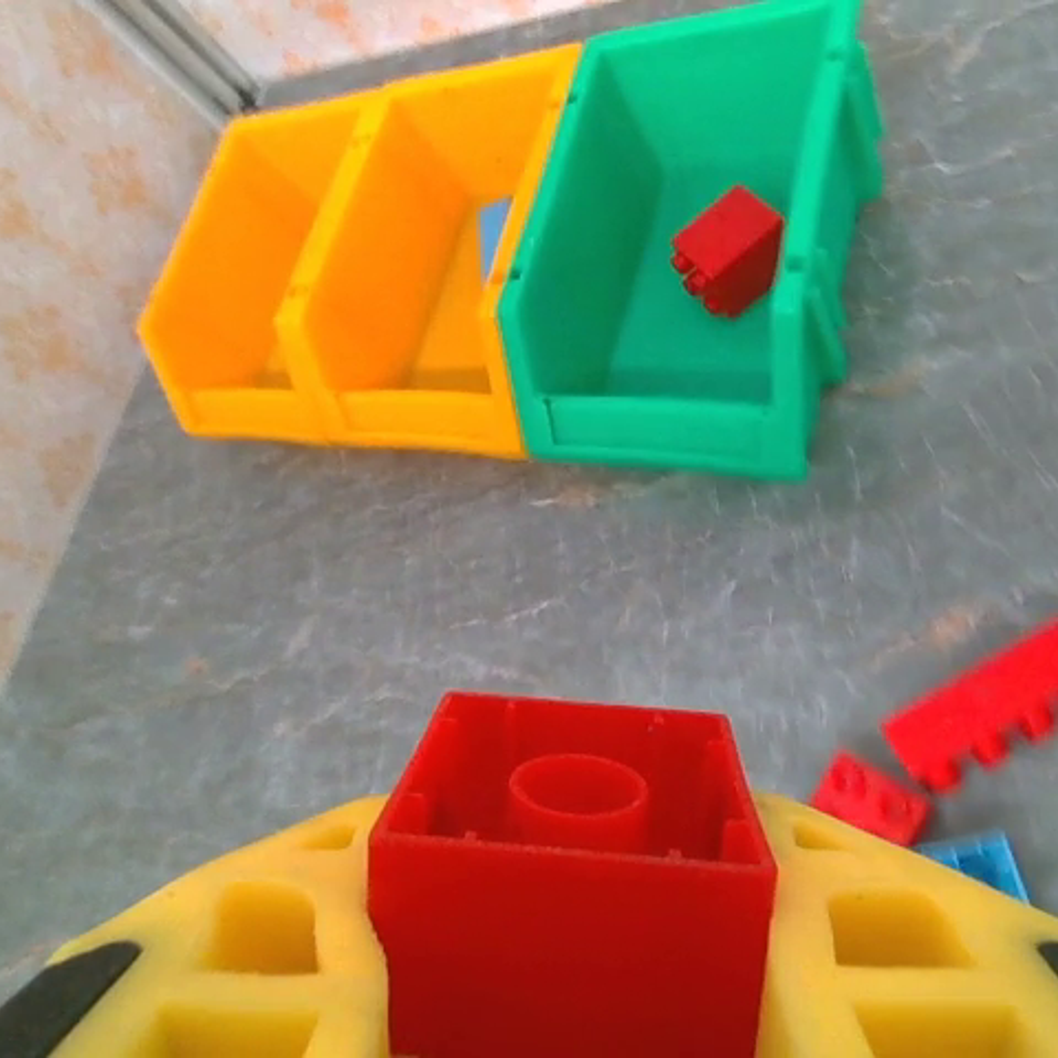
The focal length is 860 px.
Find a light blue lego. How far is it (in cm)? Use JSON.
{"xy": [981, 858], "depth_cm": 25.1}
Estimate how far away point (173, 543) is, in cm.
51.2
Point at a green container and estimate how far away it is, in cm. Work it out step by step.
Pixel: (688, 109)
Endpoints: (530, 216), (849, 242)
Apparent size = sqrt((849 - 530)^2 + (242 - 216)^2) = 320 px
Physical size ≈ 13.0 cm
Distance from the camera = focal length * physical size / apparent size = 860 * 13.0 / 320 = 34.9 cm
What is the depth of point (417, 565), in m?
0.418
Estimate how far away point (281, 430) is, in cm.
45.1
